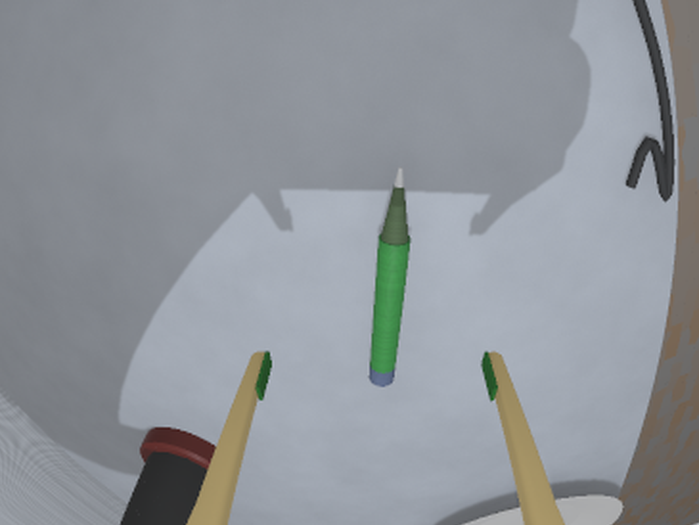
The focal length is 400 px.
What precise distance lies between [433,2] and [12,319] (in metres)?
0.38

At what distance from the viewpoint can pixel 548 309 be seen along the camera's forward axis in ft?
0.67

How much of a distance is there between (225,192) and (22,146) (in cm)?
14.3

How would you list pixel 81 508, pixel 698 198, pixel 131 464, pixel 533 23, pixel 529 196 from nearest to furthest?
pixel 533 23, pixel 529 196, pixel 131 464, pixel 81 508, pixel 698 198

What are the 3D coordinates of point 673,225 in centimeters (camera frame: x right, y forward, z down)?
(17.7, 16.8, -2.0)

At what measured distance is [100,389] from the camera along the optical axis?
0.953 ft

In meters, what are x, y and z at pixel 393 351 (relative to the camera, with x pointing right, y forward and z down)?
(0.023, 0.211, 0.048)

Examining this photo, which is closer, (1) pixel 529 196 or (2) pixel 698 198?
(1) pixel 529 196

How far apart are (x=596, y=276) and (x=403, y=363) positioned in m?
0.12

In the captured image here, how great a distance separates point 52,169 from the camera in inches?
7.30

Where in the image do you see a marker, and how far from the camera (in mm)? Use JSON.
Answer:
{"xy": [389, 288], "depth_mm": 187}

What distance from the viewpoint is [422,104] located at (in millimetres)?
155

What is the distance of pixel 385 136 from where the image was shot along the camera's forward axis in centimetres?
16.4

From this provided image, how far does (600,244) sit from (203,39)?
21.5cm

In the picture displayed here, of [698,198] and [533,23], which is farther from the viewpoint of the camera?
[698,198]

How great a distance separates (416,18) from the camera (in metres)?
0.14

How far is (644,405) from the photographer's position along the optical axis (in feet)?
0.81

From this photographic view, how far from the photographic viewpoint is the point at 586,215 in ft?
0.57
